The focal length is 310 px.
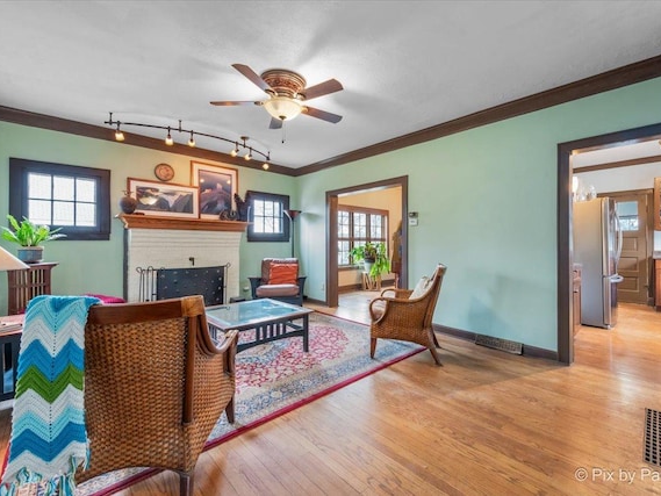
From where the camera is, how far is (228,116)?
3.76 m

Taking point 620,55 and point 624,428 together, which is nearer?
point 624,428

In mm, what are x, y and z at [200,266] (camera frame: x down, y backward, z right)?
(301, -5011, -2101)

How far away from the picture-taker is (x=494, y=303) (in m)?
3.49

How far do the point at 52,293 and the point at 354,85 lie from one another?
14.5 feet

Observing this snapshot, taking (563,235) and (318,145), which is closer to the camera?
(563,235)

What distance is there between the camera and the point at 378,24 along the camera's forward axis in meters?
2.13

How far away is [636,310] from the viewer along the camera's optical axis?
508cm

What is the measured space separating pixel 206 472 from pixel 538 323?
326 cm

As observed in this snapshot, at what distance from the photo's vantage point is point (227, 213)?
210 inches

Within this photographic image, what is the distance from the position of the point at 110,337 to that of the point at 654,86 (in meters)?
4.24

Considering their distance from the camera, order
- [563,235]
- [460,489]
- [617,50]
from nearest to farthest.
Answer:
1. [460,489]
2. [617,50]
3. [563,235]

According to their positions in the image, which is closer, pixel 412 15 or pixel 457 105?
pixel 412 15

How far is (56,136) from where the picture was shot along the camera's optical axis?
13.0ft

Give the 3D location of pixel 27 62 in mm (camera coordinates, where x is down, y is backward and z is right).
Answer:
(-1591, -2681, -2588)

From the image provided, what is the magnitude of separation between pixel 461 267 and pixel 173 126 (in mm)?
4181

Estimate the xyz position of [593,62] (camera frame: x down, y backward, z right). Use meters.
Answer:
(-1.59, -2.54, 2.24)

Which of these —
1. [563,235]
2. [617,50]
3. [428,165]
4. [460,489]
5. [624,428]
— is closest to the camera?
[460,489]

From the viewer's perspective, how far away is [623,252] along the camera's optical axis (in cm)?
556

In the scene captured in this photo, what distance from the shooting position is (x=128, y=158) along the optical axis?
4.47 meters

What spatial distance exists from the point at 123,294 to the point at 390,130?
4435 mm

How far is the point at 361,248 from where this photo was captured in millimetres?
7470

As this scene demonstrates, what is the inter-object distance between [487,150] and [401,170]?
124 centimetres
